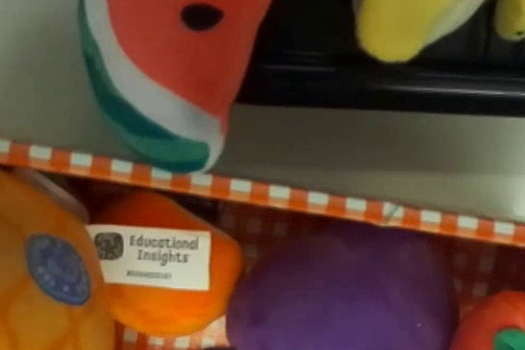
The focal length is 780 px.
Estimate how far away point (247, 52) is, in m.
0.20
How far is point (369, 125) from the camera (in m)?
0.30
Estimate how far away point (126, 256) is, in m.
0.24
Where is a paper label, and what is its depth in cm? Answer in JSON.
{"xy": [148, 256], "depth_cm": 24.5}
